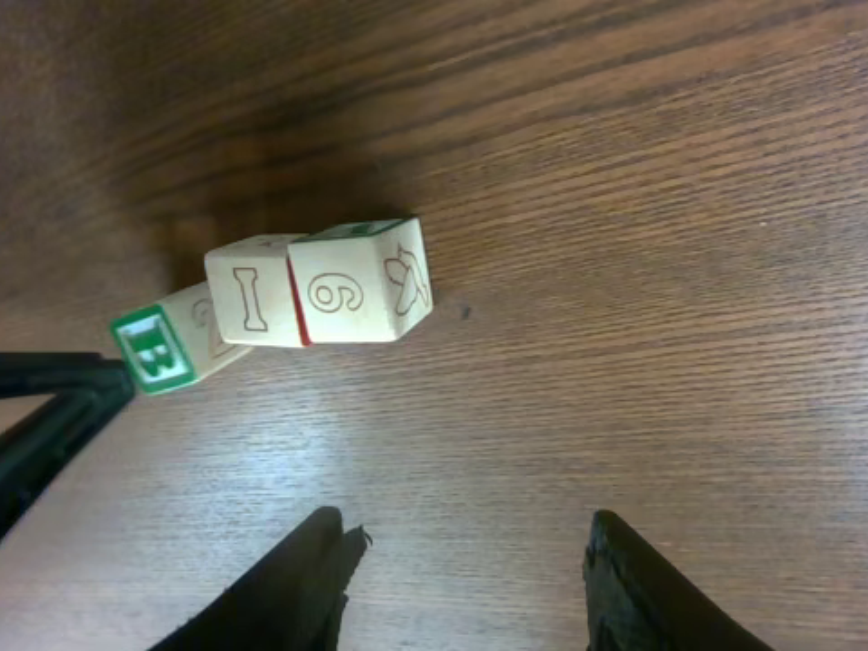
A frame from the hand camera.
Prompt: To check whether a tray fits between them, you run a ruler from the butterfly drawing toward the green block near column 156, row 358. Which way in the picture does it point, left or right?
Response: left

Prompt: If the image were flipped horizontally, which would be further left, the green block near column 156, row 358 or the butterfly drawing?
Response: the butterfly drawing

